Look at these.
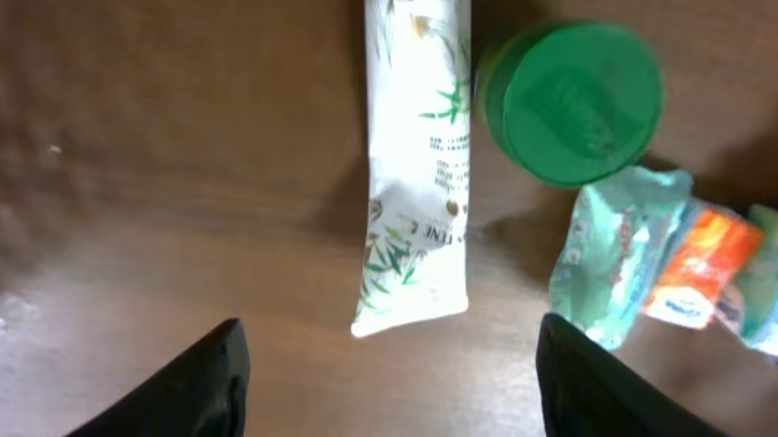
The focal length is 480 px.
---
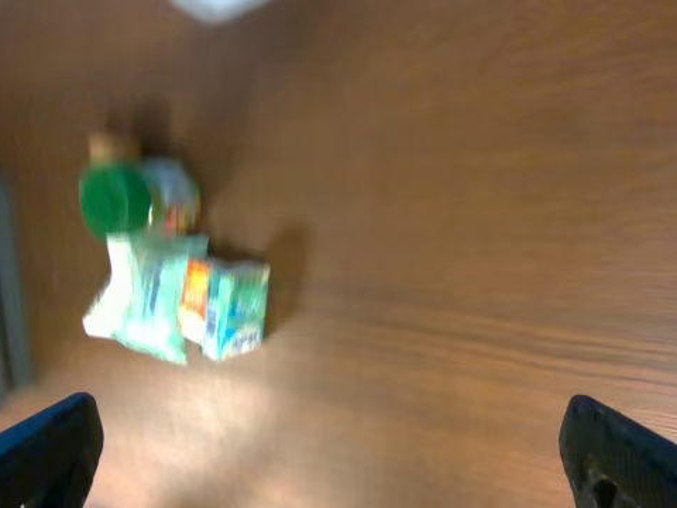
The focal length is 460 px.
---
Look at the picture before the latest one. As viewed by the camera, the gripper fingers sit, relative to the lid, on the left.
